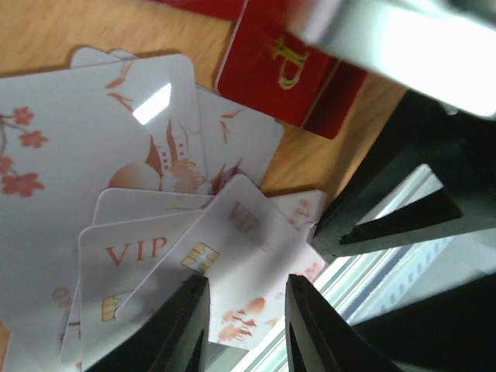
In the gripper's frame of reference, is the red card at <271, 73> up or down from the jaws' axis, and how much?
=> up by 6.3 cm
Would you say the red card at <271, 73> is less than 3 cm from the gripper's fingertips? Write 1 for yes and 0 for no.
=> 0
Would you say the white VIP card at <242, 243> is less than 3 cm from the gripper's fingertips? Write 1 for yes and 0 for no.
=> 1
